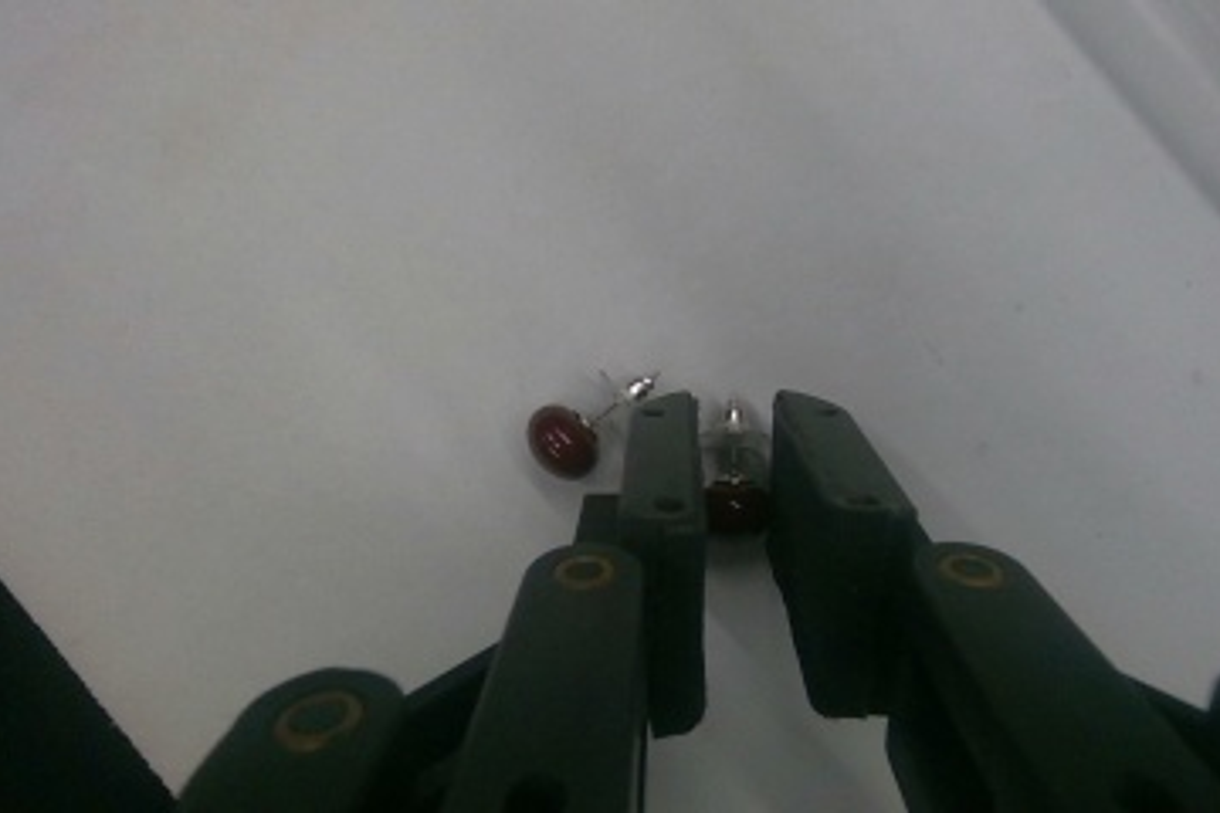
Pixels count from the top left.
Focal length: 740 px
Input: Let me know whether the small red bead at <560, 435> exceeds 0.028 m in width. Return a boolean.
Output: False
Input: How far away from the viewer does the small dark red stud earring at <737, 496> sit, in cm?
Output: Depth: 9.2 cm.
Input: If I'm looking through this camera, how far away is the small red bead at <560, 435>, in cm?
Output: The small red bead at <560, 435> sits about 10.6 cm away.
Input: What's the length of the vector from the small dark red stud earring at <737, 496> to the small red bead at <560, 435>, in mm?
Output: About 29 mm.
